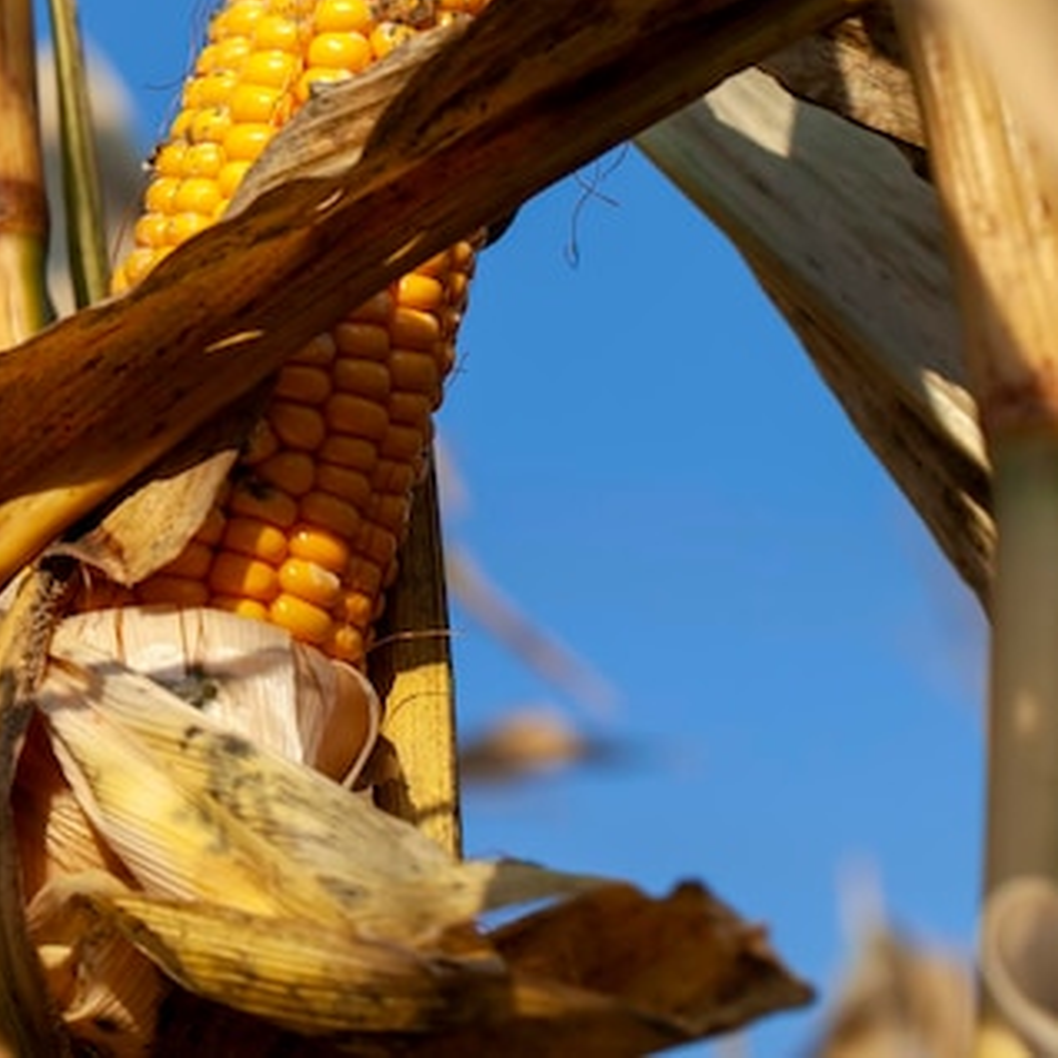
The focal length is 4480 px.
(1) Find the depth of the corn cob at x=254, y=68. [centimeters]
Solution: Depth: 80.1cm.
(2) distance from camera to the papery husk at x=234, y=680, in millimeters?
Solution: Close to 745mm.
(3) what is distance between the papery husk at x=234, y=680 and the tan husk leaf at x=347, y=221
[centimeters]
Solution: ~7.9cm
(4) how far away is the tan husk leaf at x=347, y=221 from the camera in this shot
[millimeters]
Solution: Looks like 738mm.
